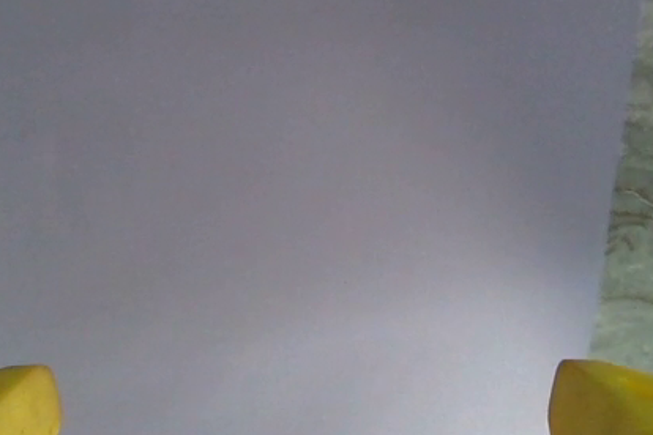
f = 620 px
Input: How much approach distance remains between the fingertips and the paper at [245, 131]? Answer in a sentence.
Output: Depth-wise, along the approach, the paper at [245, 131] lies in front of the fingers by 6.9 centimetres.
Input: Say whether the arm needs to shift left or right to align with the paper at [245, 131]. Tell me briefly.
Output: The paper at [245, 131] lies to the gripper's left.
